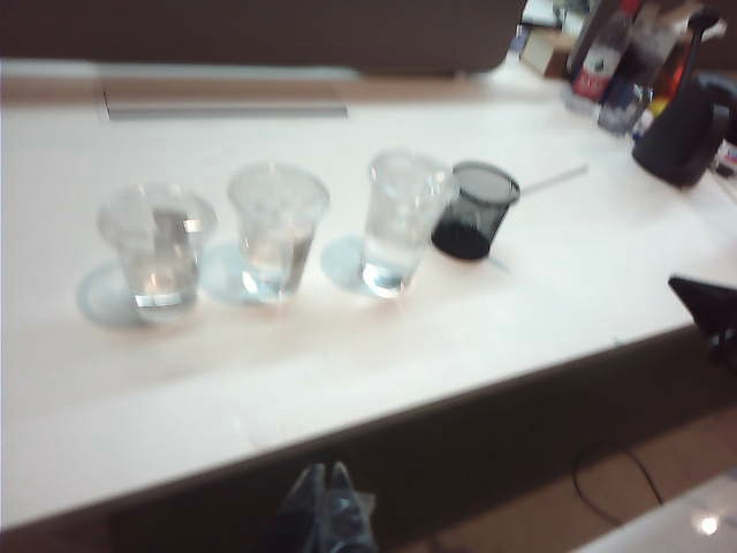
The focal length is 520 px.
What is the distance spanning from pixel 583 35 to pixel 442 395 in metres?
0.999

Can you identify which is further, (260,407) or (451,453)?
(451,453)

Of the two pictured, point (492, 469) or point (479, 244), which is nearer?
point (479, 244)

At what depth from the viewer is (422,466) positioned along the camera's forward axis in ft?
4.129

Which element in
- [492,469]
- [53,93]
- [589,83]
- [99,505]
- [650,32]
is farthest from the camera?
[492,469]

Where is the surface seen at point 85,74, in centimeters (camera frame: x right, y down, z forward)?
(-46.0, -32.0, 82.6)

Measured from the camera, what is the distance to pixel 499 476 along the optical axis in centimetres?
128.1

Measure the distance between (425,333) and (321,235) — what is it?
189 millimetres

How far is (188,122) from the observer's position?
0.787m

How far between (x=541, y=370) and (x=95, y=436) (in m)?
0.438

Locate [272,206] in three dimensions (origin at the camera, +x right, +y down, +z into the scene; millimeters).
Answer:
(-99, -67, 490)

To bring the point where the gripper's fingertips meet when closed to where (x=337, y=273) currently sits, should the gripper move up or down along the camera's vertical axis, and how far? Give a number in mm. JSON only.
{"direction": "up", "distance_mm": 43}

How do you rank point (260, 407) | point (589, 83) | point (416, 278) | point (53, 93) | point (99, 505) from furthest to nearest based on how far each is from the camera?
point (589, 83)
point (53, 93)
point (416, 278)
point (260, 407)
point (99, 505)

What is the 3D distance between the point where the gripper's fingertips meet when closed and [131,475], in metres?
0.374

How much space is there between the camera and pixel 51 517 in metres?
0.371

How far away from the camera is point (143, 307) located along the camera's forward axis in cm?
49.9

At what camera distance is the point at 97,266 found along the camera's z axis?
1.794 feet

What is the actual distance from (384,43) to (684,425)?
1.349 meters

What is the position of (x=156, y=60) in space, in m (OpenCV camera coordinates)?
(-0.363, -0.355, 0.859)

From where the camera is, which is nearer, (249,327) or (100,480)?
(100,480)

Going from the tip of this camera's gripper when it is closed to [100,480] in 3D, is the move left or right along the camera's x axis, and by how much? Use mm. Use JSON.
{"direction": "left", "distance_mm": 199}

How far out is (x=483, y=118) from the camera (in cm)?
103.0

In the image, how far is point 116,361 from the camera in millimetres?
471

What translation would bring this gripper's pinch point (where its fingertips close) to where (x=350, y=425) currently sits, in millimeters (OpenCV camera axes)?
(-16, 97, 381)

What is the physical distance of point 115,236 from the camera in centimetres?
43.8

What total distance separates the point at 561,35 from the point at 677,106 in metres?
0.445

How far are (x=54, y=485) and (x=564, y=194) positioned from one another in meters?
0.795
